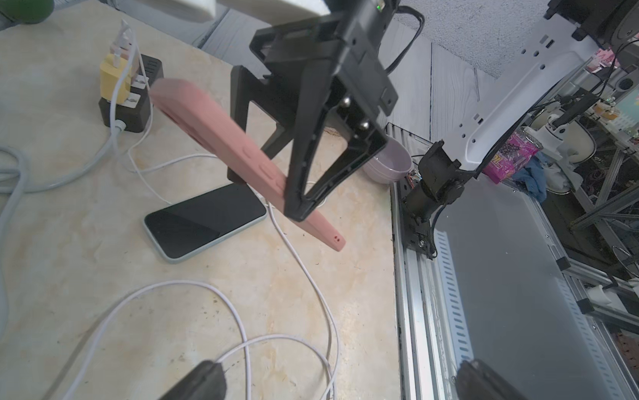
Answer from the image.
- viewer distance to the surface at x=335, y=301 (metres): 0.35
- range to the surface at x=407, y=152 (metres): 0.57
- nearest to cam (the surface at x=202, y=56|the surface at x=463, y=187): surface at x=463, y=187
- the surface at x=543, y=317 camera distance (metres): 0.48
- the surface at x=211, y=279 range from camera (metres): 0.31
- the surface at x=407, y=152 ↔ the surface at x=543, y=317 distance (metres): 0.42
